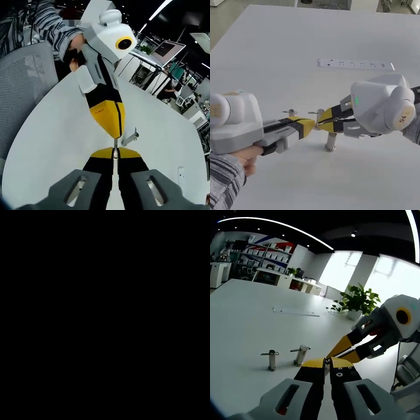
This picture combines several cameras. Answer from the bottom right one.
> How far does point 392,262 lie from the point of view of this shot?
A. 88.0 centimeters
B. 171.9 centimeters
B. 171.9 centimeters
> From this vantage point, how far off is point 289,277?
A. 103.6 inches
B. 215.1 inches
A. 103.6 inches
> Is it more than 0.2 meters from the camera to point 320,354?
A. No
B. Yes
B. Yes
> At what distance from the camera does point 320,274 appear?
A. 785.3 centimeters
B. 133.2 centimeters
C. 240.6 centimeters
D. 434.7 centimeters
D. 434.7 centimeters
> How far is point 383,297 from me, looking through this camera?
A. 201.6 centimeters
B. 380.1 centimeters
A. 201.6 centimeters
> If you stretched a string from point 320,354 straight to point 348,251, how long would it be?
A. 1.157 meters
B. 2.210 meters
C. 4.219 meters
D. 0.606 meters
C. 4.219 meters
